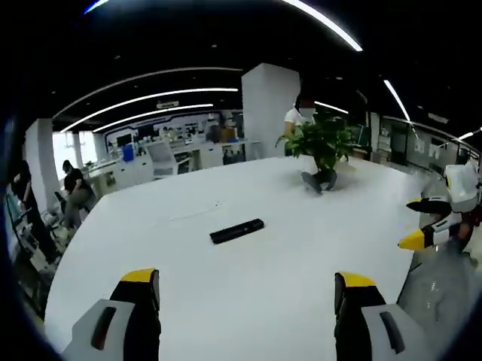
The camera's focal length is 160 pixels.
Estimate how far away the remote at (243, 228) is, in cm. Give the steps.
Real span ≈ 15.0 cm
Edges: (211, 240), (264, 222)
Span in the image = √((264 - 211)² + (240 - 222)²) = 56 px
Distance = focal length × real span / span in the image = 160 × 15.0 / 56 = 42.9 cm
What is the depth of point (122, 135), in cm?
347.9
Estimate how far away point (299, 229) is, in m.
0.41
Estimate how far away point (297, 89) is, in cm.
275.6
